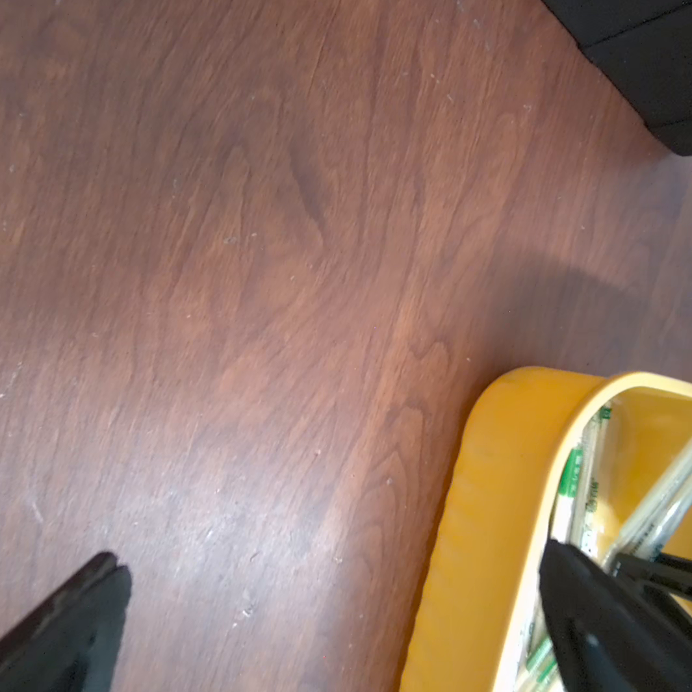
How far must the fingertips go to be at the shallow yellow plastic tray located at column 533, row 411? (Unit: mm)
My estimate: 142 mm.

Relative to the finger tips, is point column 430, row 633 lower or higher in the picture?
In the picture, point column 430, row 633 appears lower than the finger tips.

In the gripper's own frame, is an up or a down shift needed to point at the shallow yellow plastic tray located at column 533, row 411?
Move down.

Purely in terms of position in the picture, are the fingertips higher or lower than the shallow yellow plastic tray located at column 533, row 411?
In the picture, the fingertips appear lower than the shallow yellow plastic tray located at column 533, row 411.

